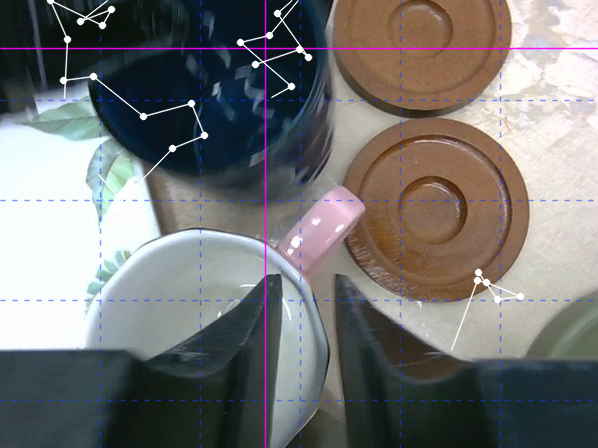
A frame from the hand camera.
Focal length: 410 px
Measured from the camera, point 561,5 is 25.7 cm away.
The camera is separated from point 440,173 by 23.9 cm.
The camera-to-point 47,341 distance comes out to 24.2 cm.
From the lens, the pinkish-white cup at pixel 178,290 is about 15.7 cm away.
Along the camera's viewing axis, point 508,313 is 23.3 cm out.
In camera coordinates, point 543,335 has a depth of 22.7 cm.
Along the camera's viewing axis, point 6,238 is 25.3 cm out.
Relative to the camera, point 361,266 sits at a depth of 23.5 cm.
